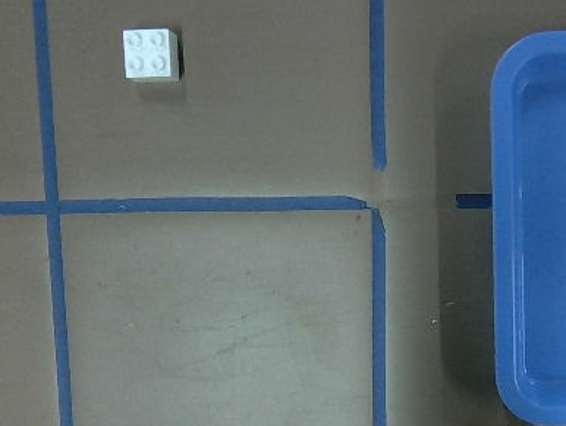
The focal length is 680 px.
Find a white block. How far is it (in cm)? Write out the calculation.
Pixel: (150, 50)
Opposite edges: (125, 55), (176, 55)
Size in pixels = 176 - 125 = 51 px
Physical size ~ 3.5 cm
Distance = focal length * physical size / size in pixels = 680 * 3.5 / 51 = 46.7 cm
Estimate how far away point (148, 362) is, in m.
0.514
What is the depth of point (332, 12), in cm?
47.7
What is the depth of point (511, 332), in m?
0.469
